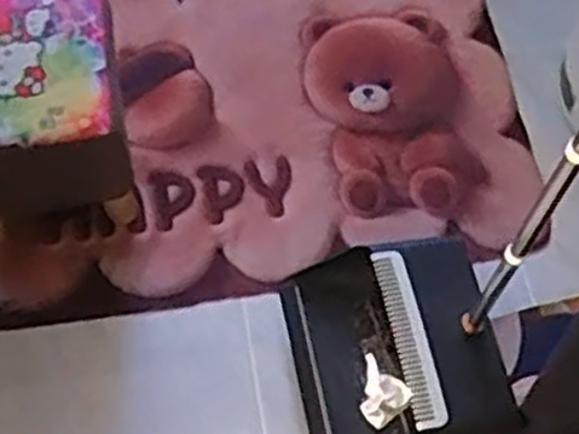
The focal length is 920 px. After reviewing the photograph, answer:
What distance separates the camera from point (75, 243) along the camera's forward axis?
132.2cm

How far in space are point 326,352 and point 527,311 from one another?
0.313 m

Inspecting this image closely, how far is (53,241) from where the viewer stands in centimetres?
131.4

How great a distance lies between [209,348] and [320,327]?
171mm

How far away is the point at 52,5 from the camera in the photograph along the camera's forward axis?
120.8 centimetres

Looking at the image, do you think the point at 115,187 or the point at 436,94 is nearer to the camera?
the point at 115,187

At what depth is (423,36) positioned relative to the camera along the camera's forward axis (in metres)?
1.532

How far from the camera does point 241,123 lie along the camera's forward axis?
4.663 ft

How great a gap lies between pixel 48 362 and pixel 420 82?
2.355 ft

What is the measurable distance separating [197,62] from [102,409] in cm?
56.6

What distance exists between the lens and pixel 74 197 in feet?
4.030

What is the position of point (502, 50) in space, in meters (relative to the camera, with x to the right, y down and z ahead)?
(0.340, -0.266, 1.479)

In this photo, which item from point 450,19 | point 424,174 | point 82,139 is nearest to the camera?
point 82,139

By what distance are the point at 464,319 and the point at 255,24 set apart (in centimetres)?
63.6

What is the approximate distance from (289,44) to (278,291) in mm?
439

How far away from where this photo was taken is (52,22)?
3.934ft

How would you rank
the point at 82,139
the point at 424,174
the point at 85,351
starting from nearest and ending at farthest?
1. the point at 82,139
2. the point at 85,351
3. the point at 424,174

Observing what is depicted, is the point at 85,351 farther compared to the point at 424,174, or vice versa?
the point at 424,174

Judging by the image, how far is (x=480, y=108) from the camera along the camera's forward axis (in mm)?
1455

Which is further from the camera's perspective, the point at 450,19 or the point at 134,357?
the point at 450,19

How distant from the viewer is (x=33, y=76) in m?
1.154

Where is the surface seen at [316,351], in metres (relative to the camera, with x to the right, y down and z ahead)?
(0.034, 0.172, 1.176)

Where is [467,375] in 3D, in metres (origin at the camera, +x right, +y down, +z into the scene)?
(0.217, 0.193, 1.122)
